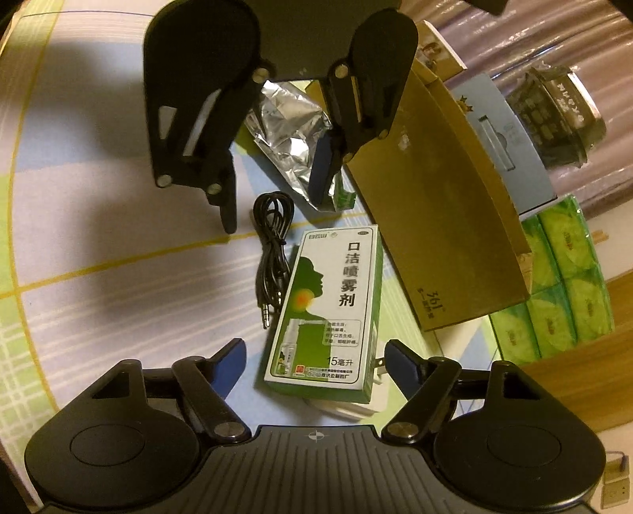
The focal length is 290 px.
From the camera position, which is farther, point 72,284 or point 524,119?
point 524,119

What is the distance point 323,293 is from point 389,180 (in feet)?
0.57

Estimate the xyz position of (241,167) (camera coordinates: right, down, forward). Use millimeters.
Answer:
(-58, -82, 217)

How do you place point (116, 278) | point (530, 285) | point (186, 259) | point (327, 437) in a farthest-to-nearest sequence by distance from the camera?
point (530, 285) > point (186, 259) > point (116, 278) > point (327, 437)

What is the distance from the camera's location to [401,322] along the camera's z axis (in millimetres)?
296

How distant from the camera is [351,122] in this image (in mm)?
146

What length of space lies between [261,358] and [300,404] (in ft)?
0.14

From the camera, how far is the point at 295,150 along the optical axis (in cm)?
23.8

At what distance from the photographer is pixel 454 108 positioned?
1.272ft

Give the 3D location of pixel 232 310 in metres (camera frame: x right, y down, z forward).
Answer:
(-0.050, 0.022, 0.174)

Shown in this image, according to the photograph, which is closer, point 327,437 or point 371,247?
point 327,437

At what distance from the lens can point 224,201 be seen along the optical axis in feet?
0.51

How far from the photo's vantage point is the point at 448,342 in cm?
35.2

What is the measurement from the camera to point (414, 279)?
1.002ft

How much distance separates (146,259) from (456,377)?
0.518 feet

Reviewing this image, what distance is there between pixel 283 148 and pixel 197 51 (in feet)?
0.53

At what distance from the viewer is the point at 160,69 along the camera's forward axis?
0.247 ft
